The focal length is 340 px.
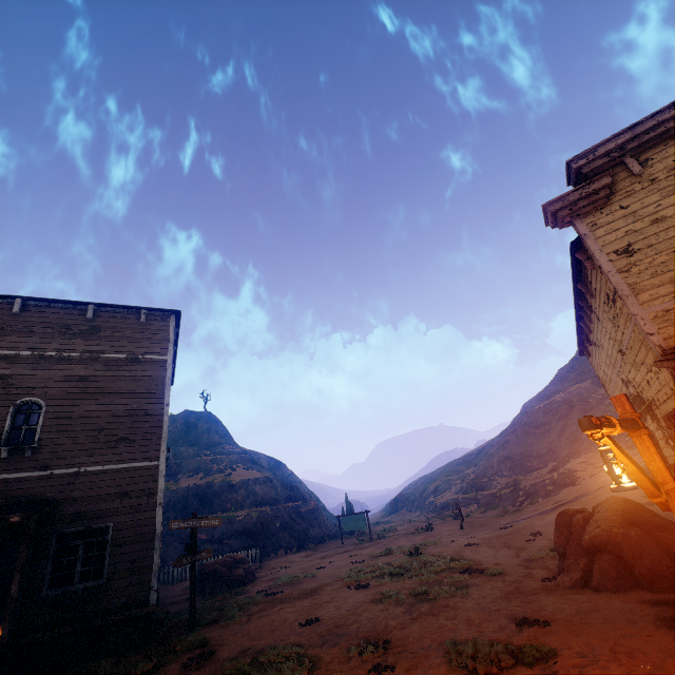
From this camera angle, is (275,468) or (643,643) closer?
(643,643)

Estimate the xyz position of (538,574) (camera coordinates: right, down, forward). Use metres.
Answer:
(6.00, 7.08, 10.09)

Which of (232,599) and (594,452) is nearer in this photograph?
(232,599)

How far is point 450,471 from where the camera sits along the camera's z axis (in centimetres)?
6044

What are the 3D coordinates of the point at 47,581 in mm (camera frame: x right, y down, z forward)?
(-7915, 6675, 9227)

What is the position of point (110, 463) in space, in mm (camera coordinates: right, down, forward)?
(-7439, 4125, 11047)

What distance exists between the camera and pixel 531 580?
9680 millimetres

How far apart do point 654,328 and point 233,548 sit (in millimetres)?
28386

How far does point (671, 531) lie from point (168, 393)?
15.4 m

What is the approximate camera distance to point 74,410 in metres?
11.3

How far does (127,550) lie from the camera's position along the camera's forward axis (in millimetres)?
10203

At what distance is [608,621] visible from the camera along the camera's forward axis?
637 cm

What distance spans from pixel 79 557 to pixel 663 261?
637 inches

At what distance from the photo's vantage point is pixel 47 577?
923cm

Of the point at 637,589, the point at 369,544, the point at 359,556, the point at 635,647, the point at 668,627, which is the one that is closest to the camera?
the point at 635,647

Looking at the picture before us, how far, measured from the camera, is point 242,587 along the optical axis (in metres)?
15.6

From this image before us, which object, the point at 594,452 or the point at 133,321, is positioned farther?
the point at 594,452

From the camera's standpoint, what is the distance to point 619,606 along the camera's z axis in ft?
22.6

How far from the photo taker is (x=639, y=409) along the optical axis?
9.84m

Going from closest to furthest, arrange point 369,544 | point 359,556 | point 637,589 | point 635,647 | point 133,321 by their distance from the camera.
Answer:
point 635,647 < point 637,589 < point 133,321 < point 359,556 < point 369,544

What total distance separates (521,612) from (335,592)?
711cm

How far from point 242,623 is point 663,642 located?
32.9ft

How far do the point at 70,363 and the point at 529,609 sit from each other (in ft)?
50.5
